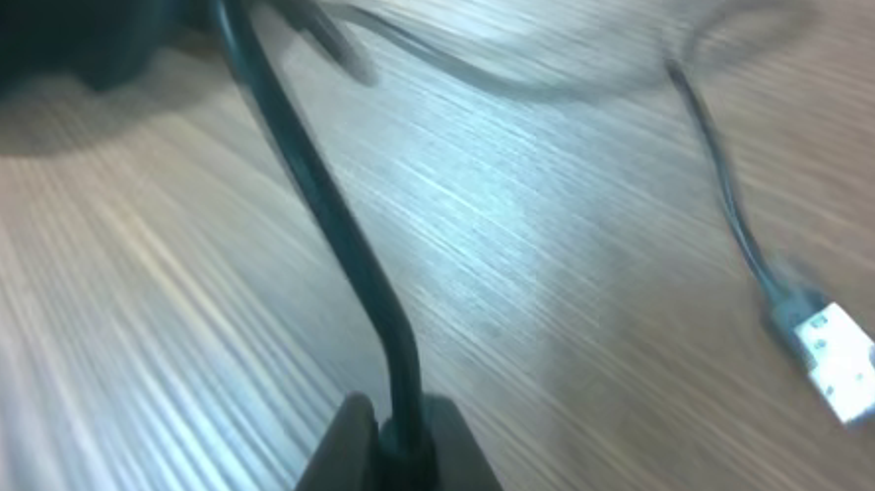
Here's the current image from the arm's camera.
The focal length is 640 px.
Query: Sideways distance, fingertips to the small USB plug?
Result: Right: 10.4 cm.
Query: How much approach distance remains between the fingertips and the small USB plug?
Result: 5.3 cm.
